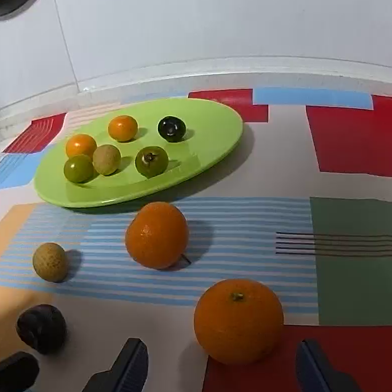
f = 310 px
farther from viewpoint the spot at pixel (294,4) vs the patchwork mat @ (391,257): spot at pixel (294,4)
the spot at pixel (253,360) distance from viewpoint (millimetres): 119
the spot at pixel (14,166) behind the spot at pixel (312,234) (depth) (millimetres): 196
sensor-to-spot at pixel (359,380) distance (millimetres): 110
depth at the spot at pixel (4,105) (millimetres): 504
